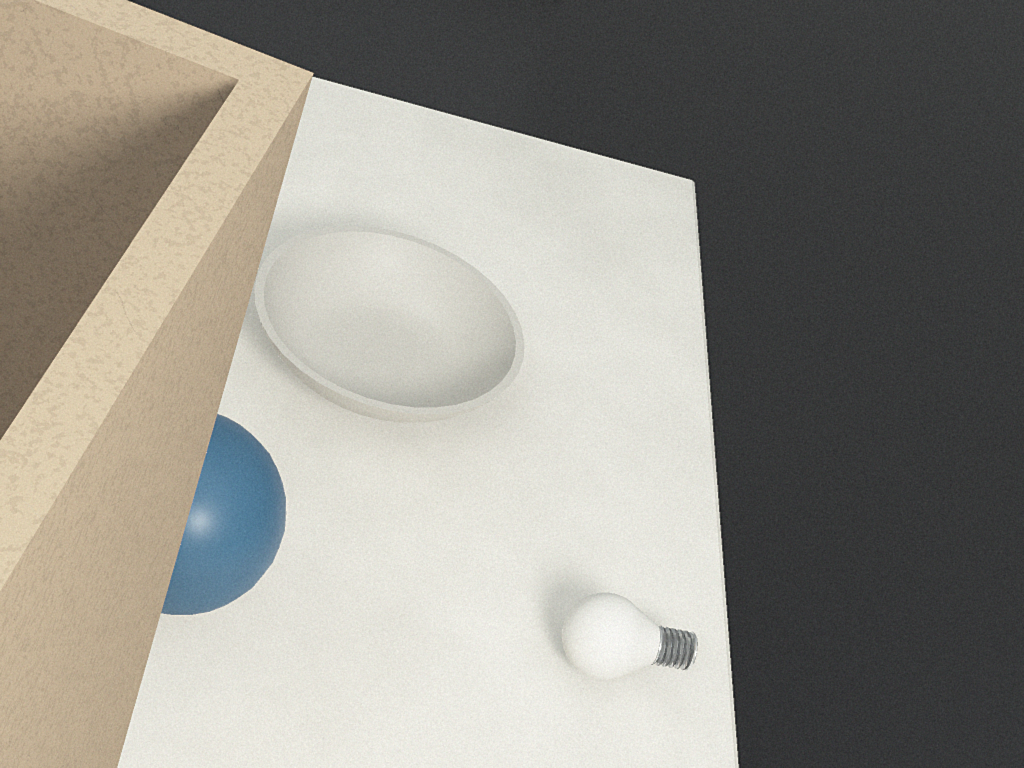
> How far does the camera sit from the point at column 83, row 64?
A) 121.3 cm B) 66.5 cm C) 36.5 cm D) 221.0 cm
C) 36.5 cm
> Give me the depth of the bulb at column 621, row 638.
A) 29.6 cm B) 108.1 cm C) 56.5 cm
C) 56.5 cm
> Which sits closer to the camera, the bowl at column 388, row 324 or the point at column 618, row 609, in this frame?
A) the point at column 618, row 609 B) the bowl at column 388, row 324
A) the point at column 618, row 609
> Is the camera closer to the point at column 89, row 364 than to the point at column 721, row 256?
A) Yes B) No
A) Yes
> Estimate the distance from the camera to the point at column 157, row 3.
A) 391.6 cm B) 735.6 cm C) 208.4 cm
C) 208.4 cm
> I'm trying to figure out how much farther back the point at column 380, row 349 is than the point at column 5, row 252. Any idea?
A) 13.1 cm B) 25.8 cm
B) 25.8 cm
